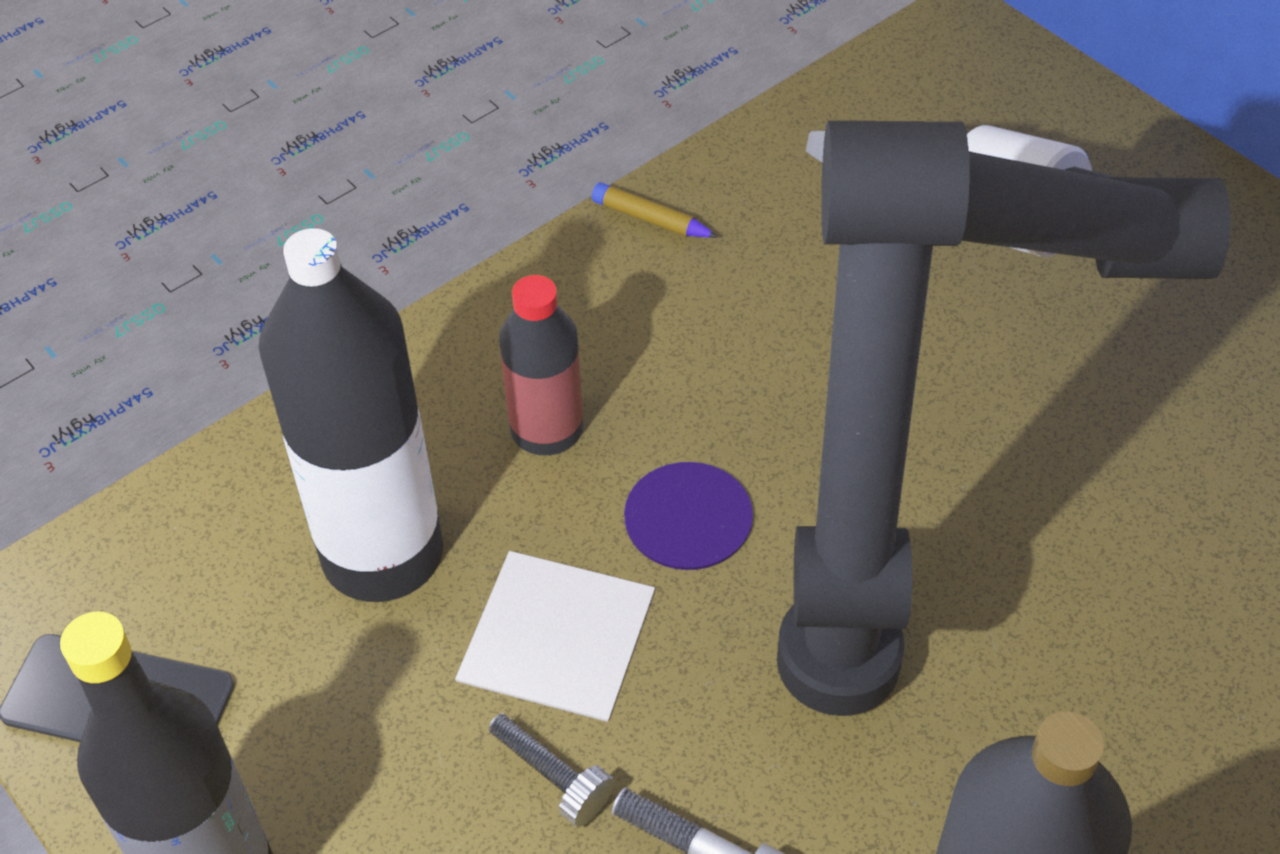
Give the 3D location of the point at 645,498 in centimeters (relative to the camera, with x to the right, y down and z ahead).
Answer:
(0.4, 5.2, 126.0)

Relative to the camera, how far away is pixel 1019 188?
0.935 meters

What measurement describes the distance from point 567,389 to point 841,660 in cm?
28.0

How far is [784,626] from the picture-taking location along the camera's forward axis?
3.796 ft

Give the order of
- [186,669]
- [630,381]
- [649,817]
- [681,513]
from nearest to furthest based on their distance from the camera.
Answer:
[649,817] < [186,669] < [681,513] < [630,381]

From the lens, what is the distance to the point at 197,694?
1.161 meters

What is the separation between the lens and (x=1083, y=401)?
131.4 cm

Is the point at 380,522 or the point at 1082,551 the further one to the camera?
the point at 1082,551

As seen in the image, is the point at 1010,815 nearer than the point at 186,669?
Yes

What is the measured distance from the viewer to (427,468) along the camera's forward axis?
3.809 feet

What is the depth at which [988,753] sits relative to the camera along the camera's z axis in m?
0.864

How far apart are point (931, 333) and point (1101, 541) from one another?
0.726 feet

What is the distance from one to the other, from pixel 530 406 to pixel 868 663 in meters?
0.304

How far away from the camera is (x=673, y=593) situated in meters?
1.214

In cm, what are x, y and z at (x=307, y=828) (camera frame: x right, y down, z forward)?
(-21.3, 25.7, 111.0)

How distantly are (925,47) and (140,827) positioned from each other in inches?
39.21

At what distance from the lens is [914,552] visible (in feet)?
4.043
